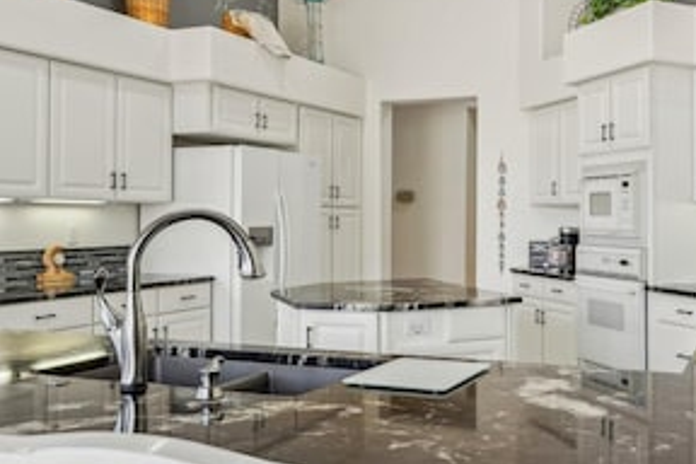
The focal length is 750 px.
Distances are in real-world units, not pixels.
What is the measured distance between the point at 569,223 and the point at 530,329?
88 cm

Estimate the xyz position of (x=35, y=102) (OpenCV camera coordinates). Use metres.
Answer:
(-1.53, -0.66, 4.16)

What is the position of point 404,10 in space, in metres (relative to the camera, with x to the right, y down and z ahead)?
(0.49, -1.81, 6.08)

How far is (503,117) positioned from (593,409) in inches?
179

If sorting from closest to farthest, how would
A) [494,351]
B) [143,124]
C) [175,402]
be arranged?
[175,402], [494,351], [143,124]

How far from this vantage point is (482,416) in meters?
1.29

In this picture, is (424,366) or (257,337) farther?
(257,337)

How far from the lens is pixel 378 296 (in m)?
3.42

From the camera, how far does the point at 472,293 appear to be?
3484mm

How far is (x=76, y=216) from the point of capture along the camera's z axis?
15.8 ft

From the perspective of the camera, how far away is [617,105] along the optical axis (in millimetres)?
4207

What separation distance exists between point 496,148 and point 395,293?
2488mm

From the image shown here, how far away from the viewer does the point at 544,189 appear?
530cm

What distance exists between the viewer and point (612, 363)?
4190mm

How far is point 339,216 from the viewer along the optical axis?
597cm

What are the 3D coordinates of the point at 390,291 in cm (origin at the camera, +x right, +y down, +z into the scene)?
(22, 28, 362)

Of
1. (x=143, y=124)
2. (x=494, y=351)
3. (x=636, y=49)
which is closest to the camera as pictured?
(x=494, y=351)

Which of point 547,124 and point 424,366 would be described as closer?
point 424,366

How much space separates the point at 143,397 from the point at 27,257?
10.6 feet

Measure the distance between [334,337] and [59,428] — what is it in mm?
1969

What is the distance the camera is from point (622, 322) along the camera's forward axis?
4082 millimetres

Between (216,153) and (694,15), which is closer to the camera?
(694,15)

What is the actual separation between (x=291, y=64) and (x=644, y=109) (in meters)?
2.56
